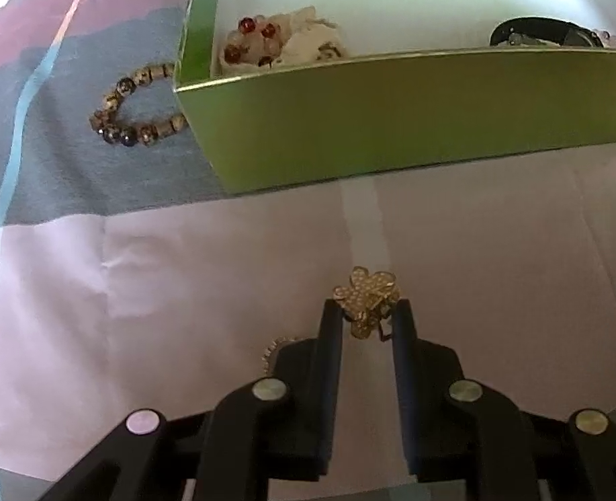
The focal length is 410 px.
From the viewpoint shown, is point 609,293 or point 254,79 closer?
point 254,79

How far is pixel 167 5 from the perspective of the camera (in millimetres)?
248

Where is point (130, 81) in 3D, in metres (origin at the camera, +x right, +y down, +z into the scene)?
(-0.110, -0.097, 0.218)

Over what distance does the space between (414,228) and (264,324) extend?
0.247ft

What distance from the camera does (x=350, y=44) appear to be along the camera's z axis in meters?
0.21

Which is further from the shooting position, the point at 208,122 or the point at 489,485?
the point at 208,122

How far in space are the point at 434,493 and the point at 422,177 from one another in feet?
0.45

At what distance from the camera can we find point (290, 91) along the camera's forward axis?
0.418 ft

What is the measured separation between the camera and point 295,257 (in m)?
0.17

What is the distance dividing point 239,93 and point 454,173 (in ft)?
0.35

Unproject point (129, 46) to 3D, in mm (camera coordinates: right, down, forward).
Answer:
(-124, -131, 235)

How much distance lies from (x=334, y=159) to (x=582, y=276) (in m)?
0.12

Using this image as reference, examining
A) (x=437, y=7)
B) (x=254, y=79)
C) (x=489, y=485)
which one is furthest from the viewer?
(x=437, y=7)

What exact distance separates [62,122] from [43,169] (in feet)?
0.11

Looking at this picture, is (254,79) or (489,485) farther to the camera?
(254,79)

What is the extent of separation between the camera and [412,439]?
7.2 centimetres

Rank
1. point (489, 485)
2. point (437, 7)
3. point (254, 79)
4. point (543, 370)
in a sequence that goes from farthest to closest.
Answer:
1. point (437, 7)
2. point (543, 370)
3. point (254, 79)
4. point (489, 485)

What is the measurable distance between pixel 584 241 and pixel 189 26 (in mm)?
194

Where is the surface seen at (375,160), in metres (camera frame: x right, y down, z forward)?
(0.029, -0.039, 0.173)

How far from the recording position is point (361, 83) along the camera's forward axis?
0.415ft

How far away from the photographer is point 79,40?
0.25 meters

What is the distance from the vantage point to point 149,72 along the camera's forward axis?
219 mm

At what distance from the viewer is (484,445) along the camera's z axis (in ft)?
0.21
